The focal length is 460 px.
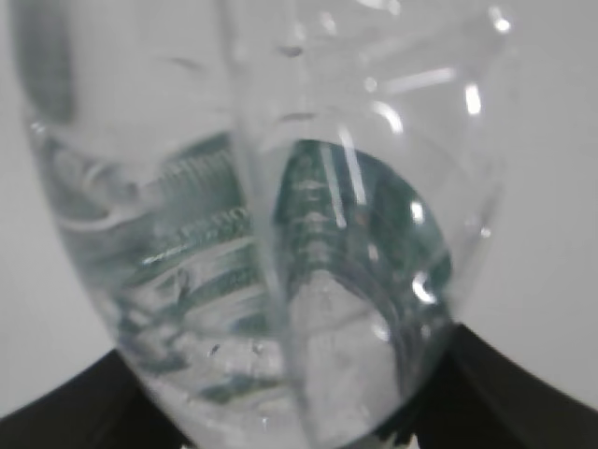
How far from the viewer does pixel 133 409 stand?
2.76 inches

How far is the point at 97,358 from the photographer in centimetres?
39.2

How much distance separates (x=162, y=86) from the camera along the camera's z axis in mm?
301

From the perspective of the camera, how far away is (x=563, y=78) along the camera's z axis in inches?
10.74

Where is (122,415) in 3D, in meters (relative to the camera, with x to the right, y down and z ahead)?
(-0.026, 0.030, 0.067)

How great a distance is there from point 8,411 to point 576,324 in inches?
13.28

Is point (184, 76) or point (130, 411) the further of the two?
point (184, 76)

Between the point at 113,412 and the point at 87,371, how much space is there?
16mm

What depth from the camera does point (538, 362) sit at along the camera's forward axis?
0.852 feet

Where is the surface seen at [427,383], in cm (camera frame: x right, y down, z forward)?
(2.6, 3.6, 9.6)

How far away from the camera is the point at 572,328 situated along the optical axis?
9.86 inches

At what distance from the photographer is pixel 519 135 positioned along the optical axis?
283 millimetres

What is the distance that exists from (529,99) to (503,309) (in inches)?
5.08

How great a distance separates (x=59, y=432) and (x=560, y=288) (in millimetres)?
260

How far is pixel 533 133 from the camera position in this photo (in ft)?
0.917

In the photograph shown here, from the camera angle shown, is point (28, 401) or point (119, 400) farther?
point (28, 401)

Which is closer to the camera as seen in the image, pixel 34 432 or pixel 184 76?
pixel 34 432
